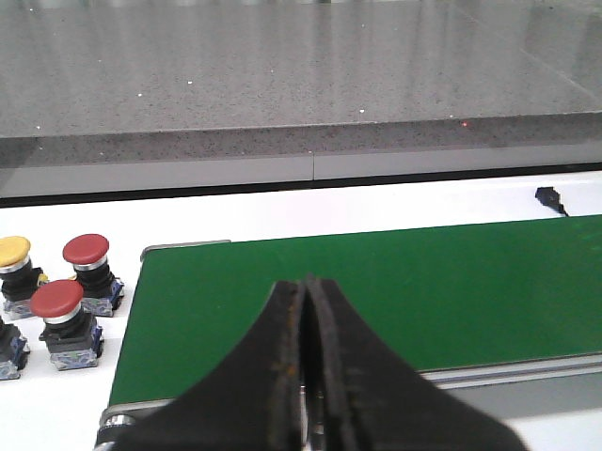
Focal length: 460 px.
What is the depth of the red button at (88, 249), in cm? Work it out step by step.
True size ≈ 3.7 cm
Opposite edges: (63, 249), (107, 249)
Size in pixels = 107 - 63 = 44 px
Distance from the camera = focal length * true size / size in pixels = 460 * 3.7 / 44 = 38.7 cm
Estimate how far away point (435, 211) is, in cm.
57.5
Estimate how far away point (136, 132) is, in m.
0.548
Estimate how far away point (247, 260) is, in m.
0.403
